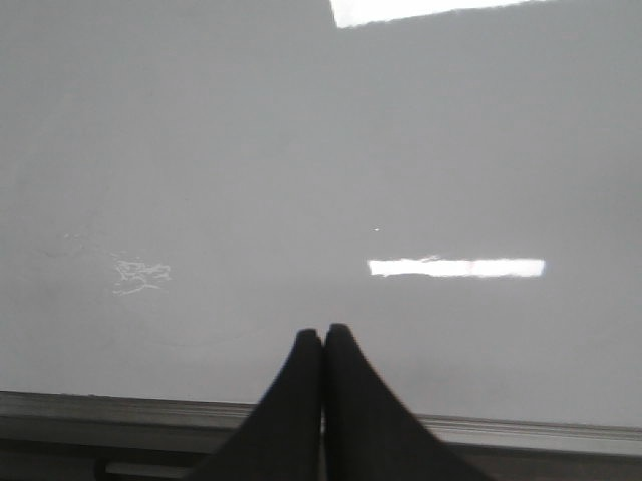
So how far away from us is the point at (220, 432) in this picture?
I'd estimate 37.0 centimetres.
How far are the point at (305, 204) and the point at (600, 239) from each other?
Approximately 20.6 centimetres.
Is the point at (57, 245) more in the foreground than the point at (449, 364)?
No.
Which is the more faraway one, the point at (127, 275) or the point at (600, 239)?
The point at (127, 275) is the farther one.
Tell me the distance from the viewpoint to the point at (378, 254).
The point at (378, 254) sits about 36.0 centimetres away.
